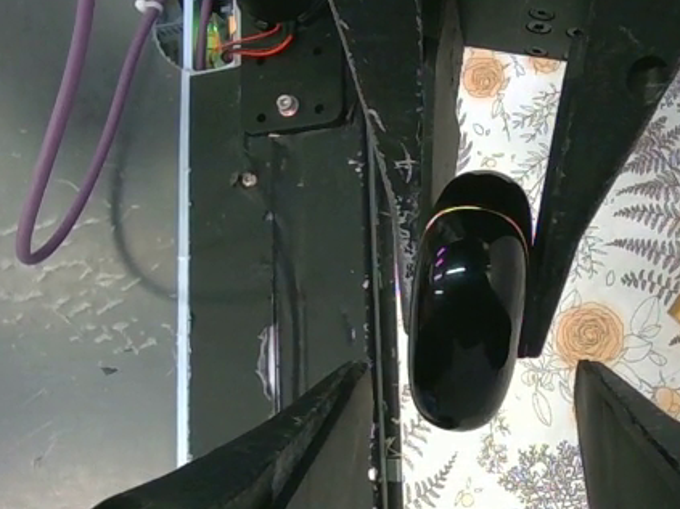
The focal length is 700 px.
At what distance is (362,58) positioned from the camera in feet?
0.444

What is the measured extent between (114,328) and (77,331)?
28mm

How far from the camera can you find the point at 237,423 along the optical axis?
0.443 metres

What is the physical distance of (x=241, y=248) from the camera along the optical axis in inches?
18.33

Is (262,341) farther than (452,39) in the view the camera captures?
Yes

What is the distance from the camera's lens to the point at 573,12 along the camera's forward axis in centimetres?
15.4

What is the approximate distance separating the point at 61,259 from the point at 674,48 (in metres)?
0.473

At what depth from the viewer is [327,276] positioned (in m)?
0.443

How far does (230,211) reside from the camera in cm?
47.4

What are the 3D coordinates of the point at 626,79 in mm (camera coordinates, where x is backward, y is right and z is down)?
(-120, 51, -32)

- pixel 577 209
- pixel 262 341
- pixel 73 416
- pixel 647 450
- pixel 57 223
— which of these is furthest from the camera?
pixel 57 223

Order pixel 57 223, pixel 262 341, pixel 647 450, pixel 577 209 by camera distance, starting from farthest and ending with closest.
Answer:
1. pixel 57 223
2. pixel 262 341
3. pixel 577 209
4. pixel 647 450

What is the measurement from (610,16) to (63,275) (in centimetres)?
46.5

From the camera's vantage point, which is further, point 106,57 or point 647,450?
point 106,57

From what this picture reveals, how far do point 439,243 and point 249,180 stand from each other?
1.150 feet

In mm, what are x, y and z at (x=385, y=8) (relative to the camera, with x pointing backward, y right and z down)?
(-125, 8, -43)

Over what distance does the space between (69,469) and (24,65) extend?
29.4 centimetres

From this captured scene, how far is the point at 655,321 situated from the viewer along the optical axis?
1.196ft

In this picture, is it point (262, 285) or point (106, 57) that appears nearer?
point (262, 285)

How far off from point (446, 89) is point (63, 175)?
1.412 feet

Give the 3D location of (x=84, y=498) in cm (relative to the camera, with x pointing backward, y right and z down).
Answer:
(-47.2, -16.0, 15.7)

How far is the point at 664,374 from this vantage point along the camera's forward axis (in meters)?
0.357

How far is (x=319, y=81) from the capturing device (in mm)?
463
